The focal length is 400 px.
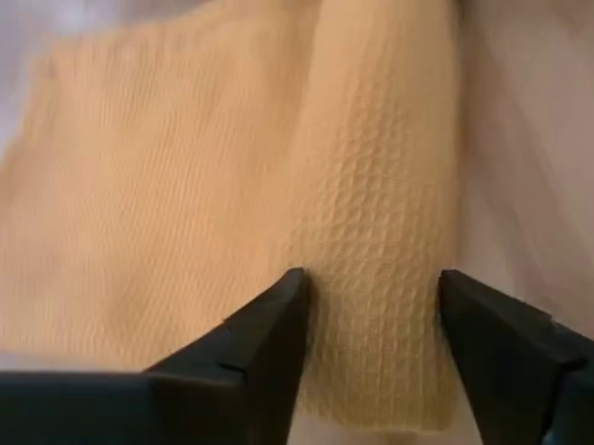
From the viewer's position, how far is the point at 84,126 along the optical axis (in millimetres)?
267

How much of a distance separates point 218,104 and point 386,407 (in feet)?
0.54

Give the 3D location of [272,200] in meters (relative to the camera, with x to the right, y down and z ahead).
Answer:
(-0.010, -0.009, 0.175)

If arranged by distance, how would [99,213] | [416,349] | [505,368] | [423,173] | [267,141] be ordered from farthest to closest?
[99,213] → [267,141] → [423,173] → [416,349] → [505,368]

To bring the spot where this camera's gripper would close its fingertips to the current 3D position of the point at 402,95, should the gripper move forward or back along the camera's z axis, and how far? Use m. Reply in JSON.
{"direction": "forward", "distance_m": 0.030}

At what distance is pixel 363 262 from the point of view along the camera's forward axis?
0.12m

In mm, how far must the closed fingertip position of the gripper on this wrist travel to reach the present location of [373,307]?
10

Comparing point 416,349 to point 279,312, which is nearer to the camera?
point 279,312

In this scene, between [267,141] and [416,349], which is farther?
[267,141]

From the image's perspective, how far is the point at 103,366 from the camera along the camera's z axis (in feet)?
0.62

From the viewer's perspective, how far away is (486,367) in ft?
0.26

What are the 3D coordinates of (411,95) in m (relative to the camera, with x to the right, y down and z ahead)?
(0.040, -0.045, 0.138)

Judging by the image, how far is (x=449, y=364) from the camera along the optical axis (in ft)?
0.36

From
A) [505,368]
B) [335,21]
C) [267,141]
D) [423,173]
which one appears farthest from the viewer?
[267,141]

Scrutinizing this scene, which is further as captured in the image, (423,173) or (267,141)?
(267,141)

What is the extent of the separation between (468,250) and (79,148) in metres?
0.24

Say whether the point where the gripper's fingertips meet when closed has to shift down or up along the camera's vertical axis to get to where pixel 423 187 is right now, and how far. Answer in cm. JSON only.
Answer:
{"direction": "up", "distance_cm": 3.2}

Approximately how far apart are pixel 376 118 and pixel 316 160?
2.5cm

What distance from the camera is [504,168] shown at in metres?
0.13

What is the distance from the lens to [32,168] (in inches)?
10.99

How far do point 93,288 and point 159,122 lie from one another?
3.70 inches

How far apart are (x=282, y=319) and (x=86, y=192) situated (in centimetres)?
20.4

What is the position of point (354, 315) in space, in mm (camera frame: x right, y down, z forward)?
(17, 28, 117)

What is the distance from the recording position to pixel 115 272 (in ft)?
0.68

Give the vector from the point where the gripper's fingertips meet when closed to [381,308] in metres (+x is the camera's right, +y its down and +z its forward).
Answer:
(0.003, 0.005, 0.008)

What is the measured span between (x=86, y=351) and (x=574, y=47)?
0.24m

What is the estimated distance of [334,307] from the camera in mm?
120
